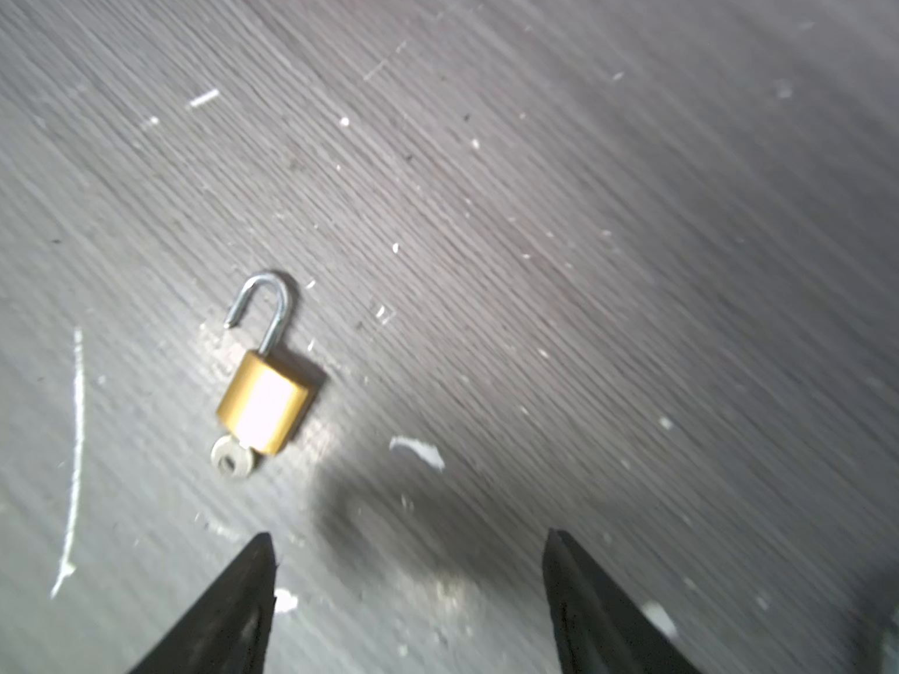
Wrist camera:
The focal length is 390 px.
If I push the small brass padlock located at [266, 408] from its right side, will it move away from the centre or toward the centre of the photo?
Away from the centre

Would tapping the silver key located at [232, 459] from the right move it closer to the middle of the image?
No

